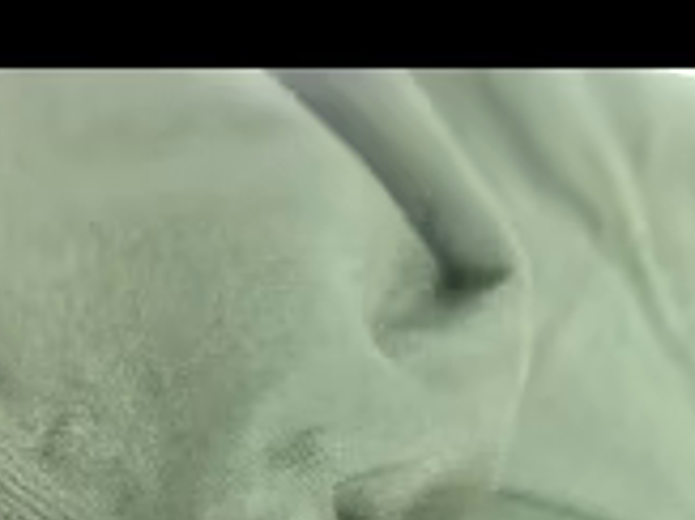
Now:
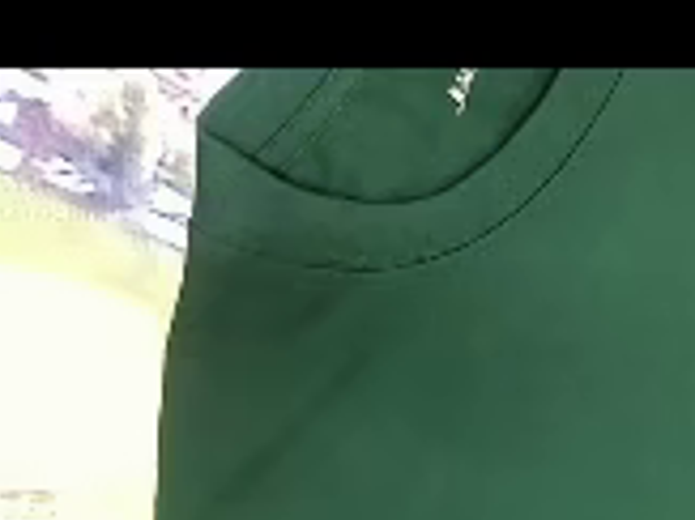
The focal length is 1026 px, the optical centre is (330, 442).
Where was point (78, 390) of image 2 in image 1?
out of view
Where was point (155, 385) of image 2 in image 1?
out of view
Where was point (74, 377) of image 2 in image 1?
out of view
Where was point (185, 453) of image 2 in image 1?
out of view
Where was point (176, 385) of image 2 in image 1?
out of view
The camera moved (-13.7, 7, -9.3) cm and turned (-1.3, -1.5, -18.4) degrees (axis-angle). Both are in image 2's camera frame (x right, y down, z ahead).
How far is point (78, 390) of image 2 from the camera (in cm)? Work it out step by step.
In image 1: out of view, so can't triangulate
Estimated depth ≈ 30.6 cm
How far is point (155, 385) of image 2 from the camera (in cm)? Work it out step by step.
In image 1: out of view, so can't triangulate
Estimated depth ≈ 31.4 cm
